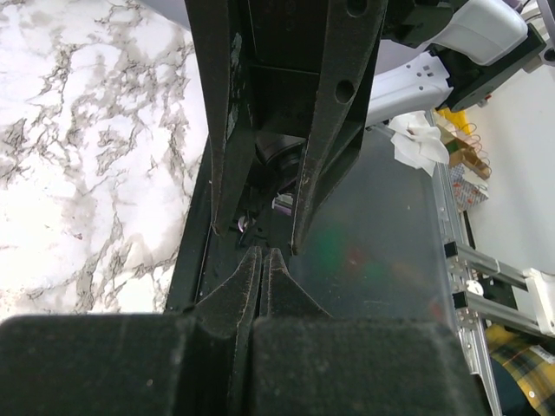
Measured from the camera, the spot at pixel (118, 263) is 0.376 m away.
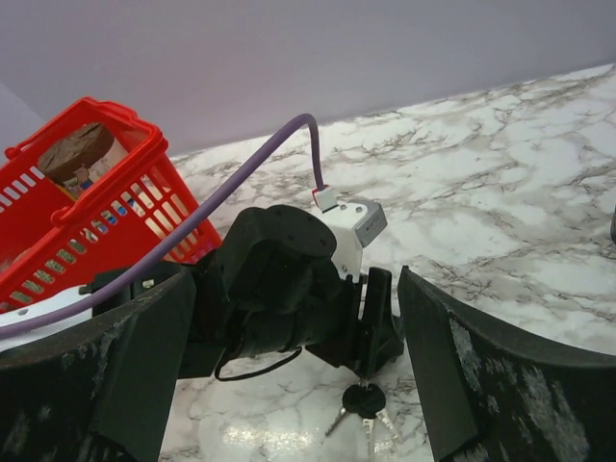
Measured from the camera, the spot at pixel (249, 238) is 0.242 m away.
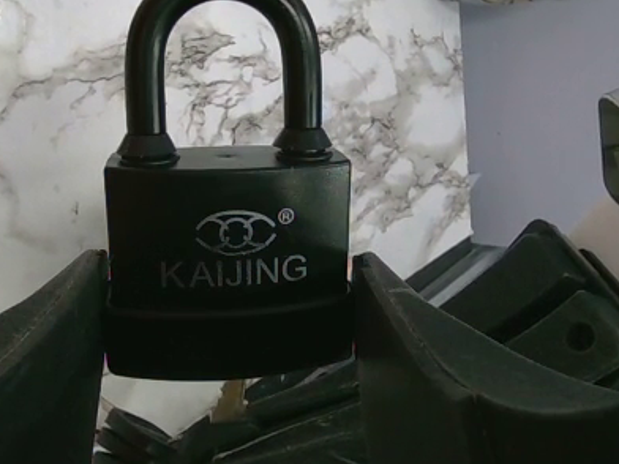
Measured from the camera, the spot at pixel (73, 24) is 0.266 m away.
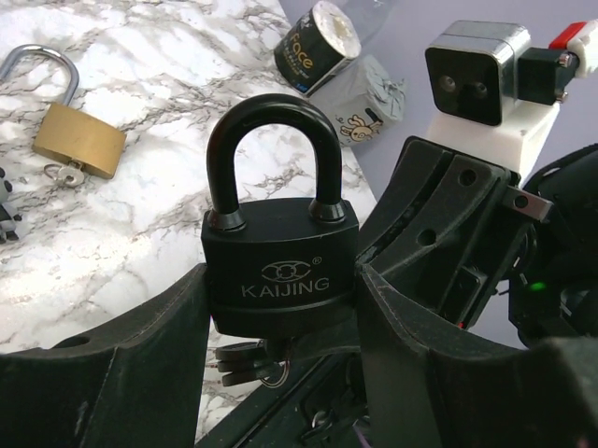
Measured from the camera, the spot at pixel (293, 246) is 0.117 m away.
